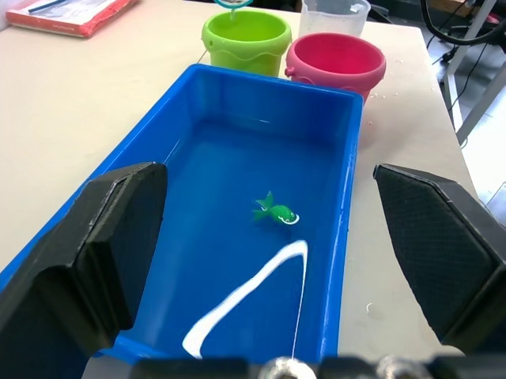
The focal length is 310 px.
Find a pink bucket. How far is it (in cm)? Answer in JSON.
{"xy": [330, 59], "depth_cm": 40.8}
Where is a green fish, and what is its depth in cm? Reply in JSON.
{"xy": [280, 213], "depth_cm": 28.4}
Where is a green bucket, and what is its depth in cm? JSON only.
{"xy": [236, 45], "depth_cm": 36.6}
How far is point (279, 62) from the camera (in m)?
0.41
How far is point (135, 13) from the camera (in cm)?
68.1
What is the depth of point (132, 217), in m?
0.07
